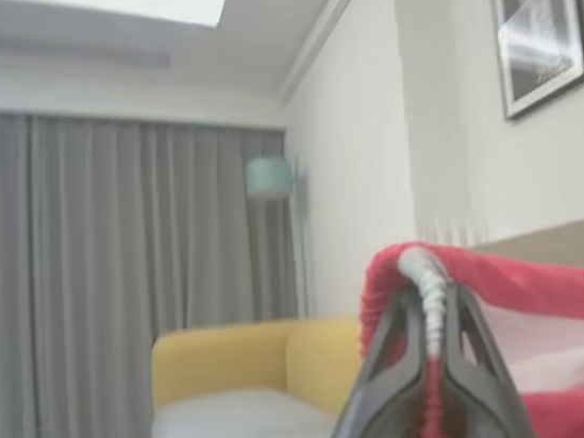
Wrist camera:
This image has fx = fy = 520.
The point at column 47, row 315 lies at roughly 3488 mm from the camera.
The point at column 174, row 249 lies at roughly 3741 mm from the camera.
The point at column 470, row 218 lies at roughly 2050 mm from the camera.
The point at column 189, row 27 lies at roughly 3284 mm from the camera.
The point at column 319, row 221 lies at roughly 3230 mm from the camera.
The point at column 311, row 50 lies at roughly 3244 mm from the camera.
